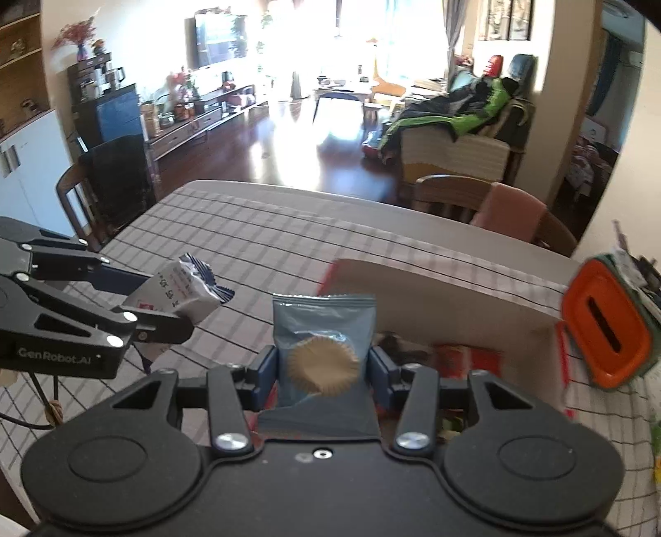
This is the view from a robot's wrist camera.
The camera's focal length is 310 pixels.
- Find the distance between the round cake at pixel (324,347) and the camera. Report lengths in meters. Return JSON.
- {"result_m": 0.137}
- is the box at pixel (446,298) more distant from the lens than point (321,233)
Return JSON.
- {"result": false}
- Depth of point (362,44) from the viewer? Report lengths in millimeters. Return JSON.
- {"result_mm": 3465}
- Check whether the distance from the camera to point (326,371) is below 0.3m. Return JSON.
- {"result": true}
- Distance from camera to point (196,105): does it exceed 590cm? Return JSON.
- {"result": false}
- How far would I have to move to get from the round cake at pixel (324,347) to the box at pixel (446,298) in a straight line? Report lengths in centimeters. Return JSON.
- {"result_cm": 22.6}
